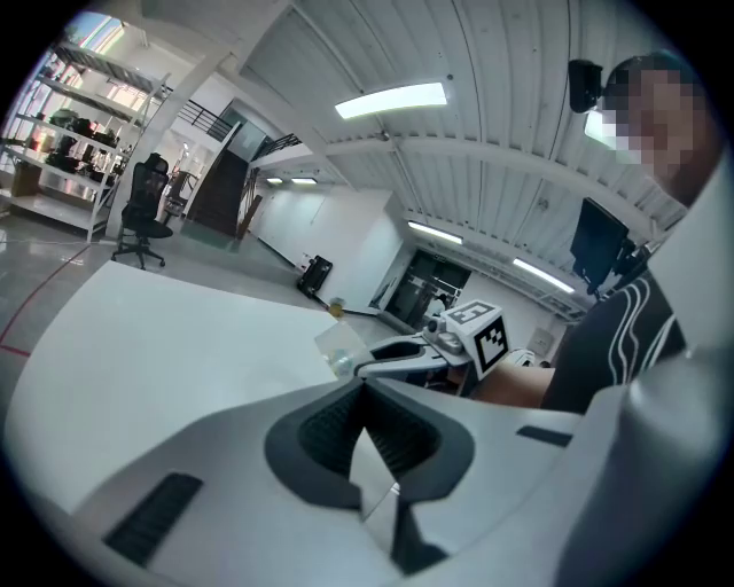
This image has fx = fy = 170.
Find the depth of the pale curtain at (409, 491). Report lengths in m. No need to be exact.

I don't see any pale curtain in this image.

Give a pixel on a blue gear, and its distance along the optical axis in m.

I can't tell, because I don't see any blue gear.

